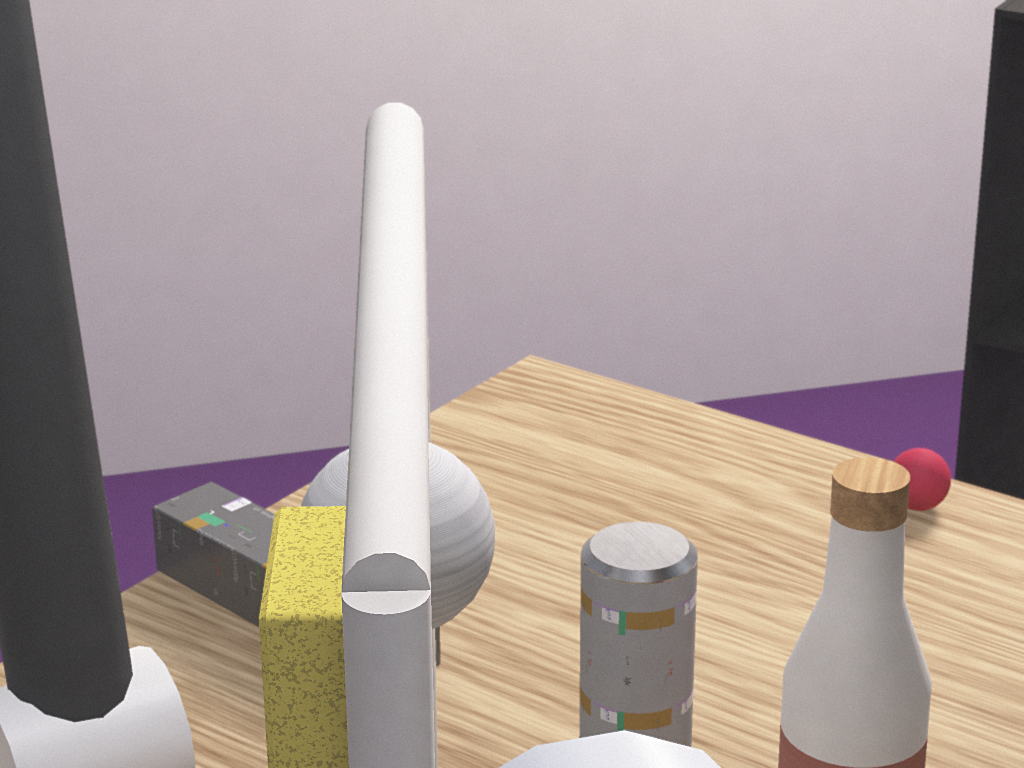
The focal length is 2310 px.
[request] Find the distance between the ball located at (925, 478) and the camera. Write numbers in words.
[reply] Fifty-three inches
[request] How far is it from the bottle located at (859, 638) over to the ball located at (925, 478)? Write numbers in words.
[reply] Seventeen inches
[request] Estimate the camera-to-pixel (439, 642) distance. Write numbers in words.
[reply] Forty-seven inches
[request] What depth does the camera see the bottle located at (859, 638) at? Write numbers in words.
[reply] Thirty-six inches
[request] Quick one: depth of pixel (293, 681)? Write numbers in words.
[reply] Twenty-four inches
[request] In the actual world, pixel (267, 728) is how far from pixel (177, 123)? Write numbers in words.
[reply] One hundred two inches
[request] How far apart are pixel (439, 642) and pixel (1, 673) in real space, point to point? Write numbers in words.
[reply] Nine inches
